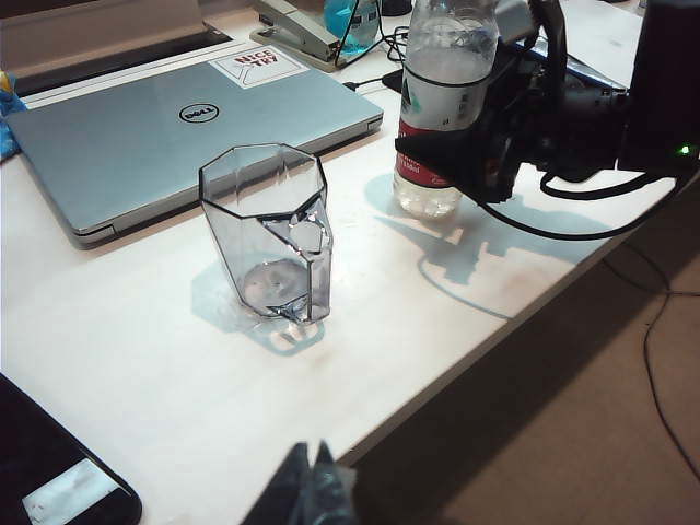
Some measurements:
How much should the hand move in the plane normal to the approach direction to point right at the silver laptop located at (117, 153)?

Left 8.6 inches; down 2.2 inches

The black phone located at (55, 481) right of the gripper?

No

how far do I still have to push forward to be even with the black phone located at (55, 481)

4.3 inches

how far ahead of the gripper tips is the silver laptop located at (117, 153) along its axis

15.2 inches

